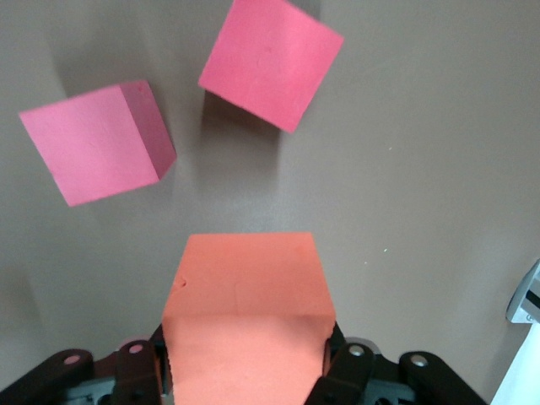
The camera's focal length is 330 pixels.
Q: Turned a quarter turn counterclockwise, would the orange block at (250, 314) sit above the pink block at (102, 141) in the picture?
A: Yes
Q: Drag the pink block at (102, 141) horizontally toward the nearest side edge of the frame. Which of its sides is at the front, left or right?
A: Left
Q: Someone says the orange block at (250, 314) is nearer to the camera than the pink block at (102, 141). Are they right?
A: Yes
